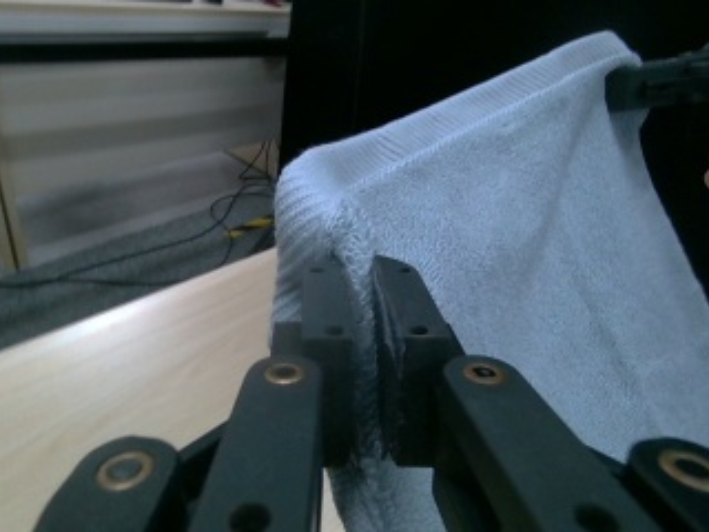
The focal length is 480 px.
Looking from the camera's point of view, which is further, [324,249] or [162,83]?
[162,83]

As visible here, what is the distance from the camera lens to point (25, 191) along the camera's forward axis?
51.00 inches

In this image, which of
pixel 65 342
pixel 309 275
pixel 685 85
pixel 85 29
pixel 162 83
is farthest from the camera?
pixel 162 83

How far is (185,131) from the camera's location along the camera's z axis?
5.355 ft

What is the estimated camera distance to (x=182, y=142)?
1647 mm

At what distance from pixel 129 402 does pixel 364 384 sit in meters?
0.34

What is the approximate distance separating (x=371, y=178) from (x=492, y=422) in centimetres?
9.8

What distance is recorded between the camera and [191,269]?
1.59m

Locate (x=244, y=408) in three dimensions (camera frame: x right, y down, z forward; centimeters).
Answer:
(-1.5, 1.9, 6.4)

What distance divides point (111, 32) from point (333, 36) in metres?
0.59

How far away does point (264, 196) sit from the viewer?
83.46 inches

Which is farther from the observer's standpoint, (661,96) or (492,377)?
(661,96)

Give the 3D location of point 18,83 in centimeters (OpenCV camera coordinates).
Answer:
(-86.0, -47.0, 115.3)

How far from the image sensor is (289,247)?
12.0 centimetres

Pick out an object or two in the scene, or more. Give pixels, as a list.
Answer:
- towel [528, 267]

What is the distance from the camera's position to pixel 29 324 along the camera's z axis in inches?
48.72

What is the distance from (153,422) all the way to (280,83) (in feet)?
5.72

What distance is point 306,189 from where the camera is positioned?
0.417ft
